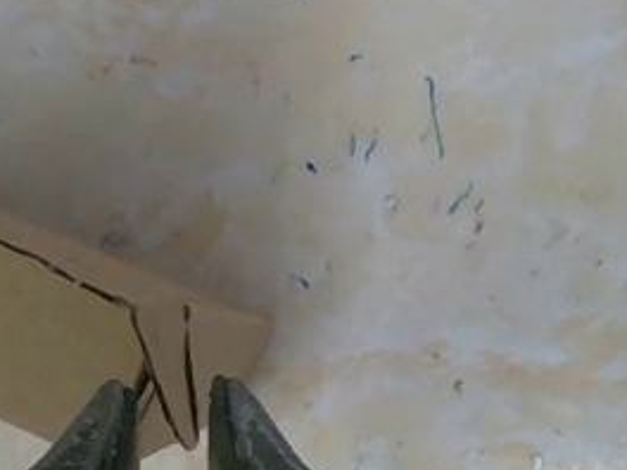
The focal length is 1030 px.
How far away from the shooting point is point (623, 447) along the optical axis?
29.5 cm

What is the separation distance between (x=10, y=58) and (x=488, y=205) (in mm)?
154

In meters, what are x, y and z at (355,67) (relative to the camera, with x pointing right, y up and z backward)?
(0.011, 0.050, -0.311)

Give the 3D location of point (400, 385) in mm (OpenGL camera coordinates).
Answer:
(24, -44, -300)

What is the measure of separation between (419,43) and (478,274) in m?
0.070

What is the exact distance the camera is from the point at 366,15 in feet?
1.026

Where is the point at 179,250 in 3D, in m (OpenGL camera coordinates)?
(-0.041, -0.005, -0.308)

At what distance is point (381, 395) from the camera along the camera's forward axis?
0.300 m

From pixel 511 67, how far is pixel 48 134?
14.1cm

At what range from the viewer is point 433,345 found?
301mm

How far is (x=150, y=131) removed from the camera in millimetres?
312

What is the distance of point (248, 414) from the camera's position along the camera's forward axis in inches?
4.98

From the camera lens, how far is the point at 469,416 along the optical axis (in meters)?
0.298

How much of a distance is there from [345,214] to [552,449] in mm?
88

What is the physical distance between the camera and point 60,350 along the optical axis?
17.0cm

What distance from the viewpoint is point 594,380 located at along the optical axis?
29.7 cm

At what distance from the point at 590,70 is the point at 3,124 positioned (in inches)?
6.96
